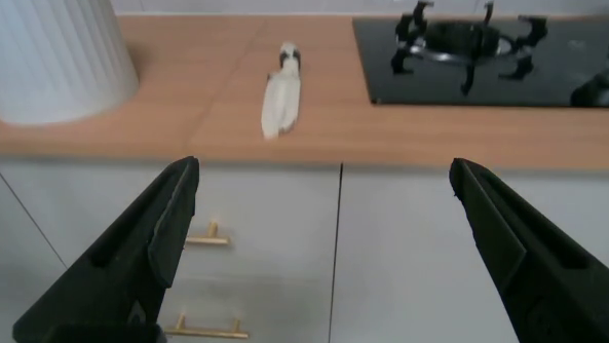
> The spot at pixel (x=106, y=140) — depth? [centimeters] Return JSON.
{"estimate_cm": 34.8}
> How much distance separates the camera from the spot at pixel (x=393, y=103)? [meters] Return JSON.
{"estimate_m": 0.411}
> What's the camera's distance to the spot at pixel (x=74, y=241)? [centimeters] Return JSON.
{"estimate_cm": 45.8}
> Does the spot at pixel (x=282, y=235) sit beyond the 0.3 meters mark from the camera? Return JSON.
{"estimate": true}
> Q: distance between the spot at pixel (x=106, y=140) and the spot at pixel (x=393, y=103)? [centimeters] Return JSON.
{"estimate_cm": 32.4}
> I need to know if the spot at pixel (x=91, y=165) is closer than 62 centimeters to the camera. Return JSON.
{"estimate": true}
